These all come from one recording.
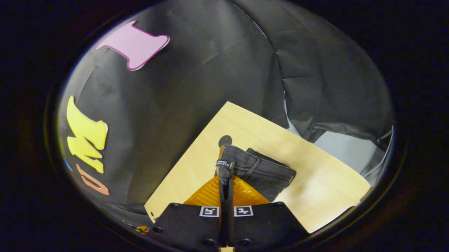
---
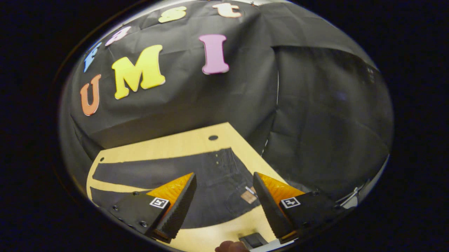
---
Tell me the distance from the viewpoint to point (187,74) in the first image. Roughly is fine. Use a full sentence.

By my estimate, point (187,74) in the first image is 0.34 metres from the camera.

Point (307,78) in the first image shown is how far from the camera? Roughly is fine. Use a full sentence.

The scene depth at point (307,78) in the first image shown is 0.46 metres.

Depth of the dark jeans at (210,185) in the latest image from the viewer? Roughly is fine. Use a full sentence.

The distance from the camera to the dark jeans at (210,185) in the latest image comes out to 0.32 metres.

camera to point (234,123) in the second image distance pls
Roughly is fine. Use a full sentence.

The scene depth at point (234,123) in the second image is 0.75 metres.

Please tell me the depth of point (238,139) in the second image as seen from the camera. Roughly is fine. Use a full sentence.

Measured from the camera, point (238,139) in the second image is 0.57 metres away.

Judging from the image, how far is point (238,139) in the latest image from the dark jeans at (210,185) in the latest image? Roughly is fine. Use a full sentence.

In the real scene, point (238,139) in the latest image and the dark jeans at (210,185) in the latest image are separated by 0.31 metres, point to point.

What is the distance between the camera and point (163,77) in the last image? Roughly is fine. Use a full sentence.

The camera is separated from point (163,77) in the last image by 0.44 metres.

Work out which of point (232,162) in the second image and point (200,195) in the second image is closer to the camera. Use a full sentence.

For point (232,162) in the second image versus point (200,195) in the second image, closer to the camera is point (200,195) in the second image.

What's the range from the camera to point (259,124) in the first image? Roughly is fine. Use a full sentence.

The distance between the lens and point (259,124) in the first image is 0.35 metres.

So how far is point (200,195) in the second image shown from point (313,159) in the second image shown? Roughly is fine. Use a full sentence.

Point (313,159) in the second image shown lies at a distance from point (200,195) in the second image shown of about 0.86 metres.

